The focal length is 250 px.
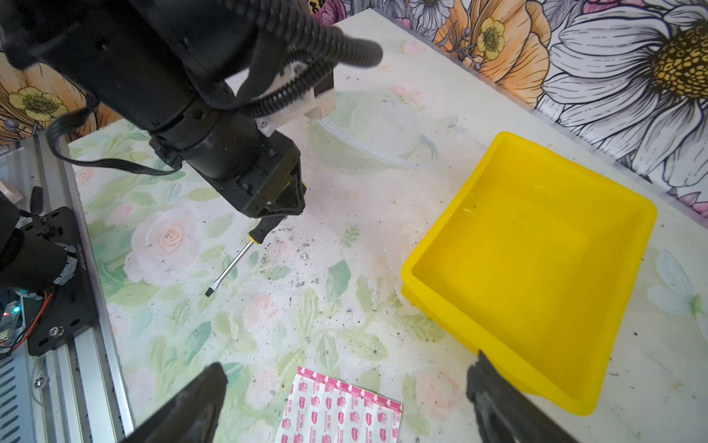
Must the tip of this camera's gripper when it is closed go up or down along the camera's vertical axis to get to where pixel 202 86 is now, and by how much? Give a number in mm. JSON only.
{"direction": "up", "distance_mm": 122}

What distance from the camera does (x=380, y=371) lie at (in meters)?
0.274

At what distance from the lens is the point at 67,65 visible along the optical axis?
0.340 feet

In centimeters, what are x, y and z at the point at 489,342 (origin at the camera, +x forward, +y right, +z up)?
(21.5, 12.4, -8.9)

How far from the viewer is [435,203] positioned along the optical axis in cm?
36.4

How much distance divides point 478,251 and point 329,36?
1.006 ft

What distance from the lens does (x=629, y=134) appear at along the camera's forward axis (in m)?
0.382

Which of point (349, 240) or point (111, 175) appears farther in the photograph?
point (111, 175)

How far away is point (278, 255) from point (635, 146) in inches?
22.23

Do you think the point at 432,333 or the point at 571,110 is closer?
the point at 432,333

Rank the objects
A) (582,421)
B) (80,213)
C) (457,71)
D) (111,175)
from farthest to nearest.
(457,71) → (111,175) → (80,213) → (582,421)

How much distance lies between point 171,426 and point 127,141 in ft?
1.824

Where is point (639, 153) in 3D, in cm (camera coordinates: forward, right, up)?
(38.4, 45.4, 11.7)

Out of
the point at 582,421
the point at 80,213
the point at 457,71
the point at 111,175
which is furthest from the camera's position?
the point at 457,71

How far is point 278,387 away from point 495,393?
10.09 inches

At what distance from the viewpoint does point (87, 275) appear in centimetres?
33.5

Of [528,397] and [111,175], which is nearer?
[528,397]

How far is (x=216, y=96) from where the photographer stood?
0.133 metres

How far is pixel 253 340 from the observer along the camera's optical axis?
11.53 inches

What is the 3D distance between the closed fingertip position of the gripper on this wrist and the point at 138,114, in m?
0.159

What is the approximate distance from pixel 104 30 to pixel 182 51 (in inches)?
1.23

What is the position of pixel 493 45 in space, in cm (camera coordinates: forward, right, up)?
(47.4, 28.1, 33.7)

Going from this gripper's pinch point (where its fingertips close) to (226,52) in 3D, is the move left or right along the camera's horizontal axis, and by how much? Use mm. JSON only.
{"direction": "left", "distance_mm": 52}

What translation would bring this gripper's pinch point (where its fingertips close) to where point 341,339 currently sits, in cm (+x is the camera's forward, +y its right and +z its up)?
(19.5, -0.6, -6.6)

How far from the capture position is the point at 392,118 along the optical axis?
17.49 inches

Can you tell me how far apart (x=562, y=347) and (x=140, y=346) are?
1.539 feet

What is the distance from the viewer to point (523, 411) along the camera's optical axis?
6.5 centimetres
